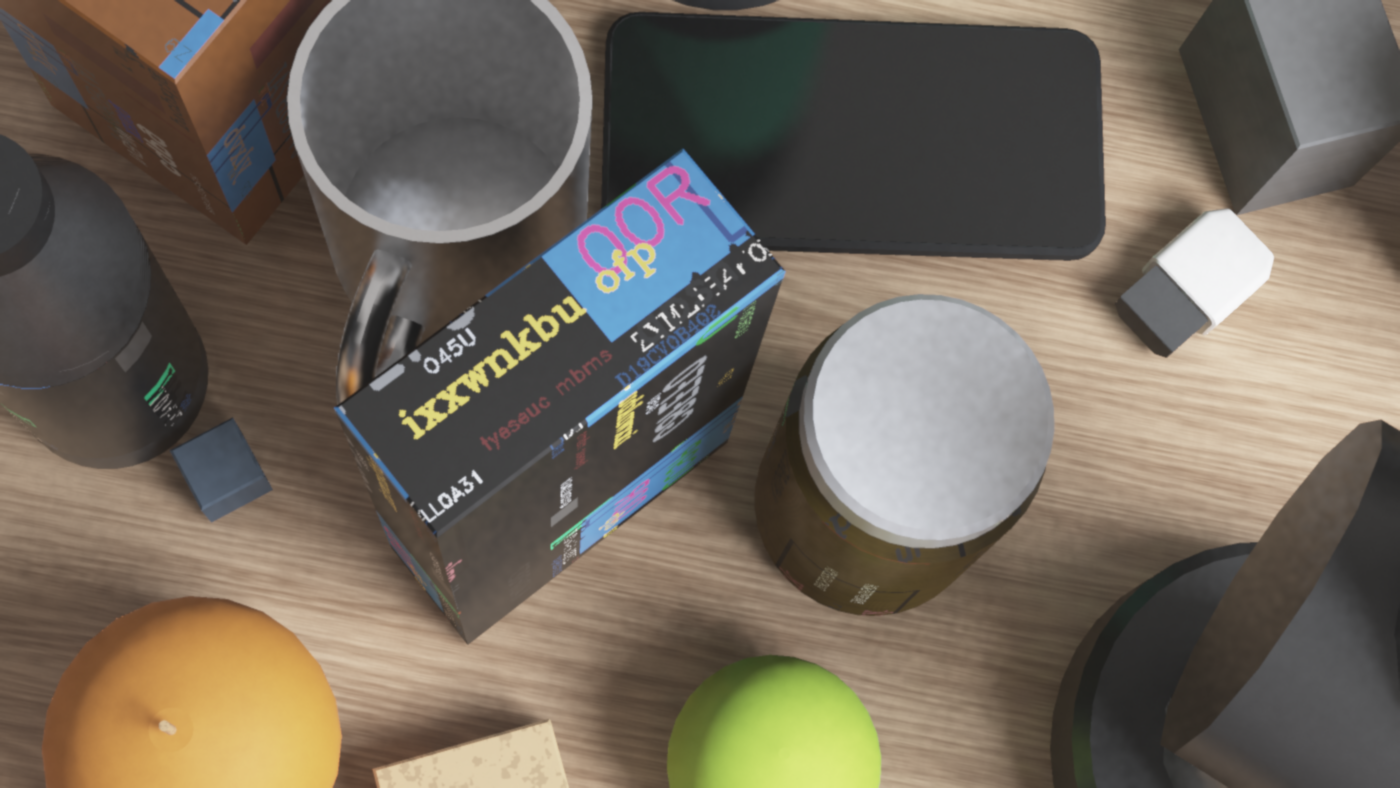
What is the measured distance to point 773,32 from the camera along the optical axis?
665 mm

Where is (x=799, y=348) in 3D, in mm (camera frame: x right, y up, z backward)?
(29, 13, -650)

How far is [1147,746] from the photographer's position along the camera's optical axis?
23.36 inches

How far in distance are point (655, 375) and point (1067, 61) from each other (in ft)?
0.807

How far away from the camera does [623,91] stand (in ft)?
2.156

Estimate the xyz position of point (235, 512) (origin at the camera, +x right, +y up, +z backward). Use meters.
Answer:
(-0.131, -0.033, -0.628)

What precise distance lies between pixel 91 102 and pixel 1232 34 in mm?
320

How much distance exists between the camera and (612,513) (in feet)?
1.975

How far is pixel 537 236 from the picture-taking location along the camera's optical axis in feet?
1.850

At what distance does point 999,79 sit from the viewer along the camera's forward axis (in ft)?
2.184

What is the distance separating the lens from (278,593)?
624 mm

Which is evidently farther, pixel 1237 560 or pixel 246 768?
pixel 1237 560

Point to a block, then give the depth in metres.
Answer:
(221, 470), 0.611 metres

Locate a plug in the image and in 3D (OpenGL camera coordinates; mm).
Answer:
[1195,281], at (143, 33, -646)

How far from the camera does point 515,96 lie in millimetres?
629

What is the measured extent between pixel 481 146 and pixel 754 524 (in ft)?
0.449

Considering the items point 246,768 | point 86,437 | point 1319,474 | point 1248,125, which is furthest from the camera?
point 1248,125

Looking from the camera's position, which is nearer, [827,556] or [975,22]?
[827,556]

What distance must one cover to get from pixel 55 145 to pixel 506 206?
133 mm
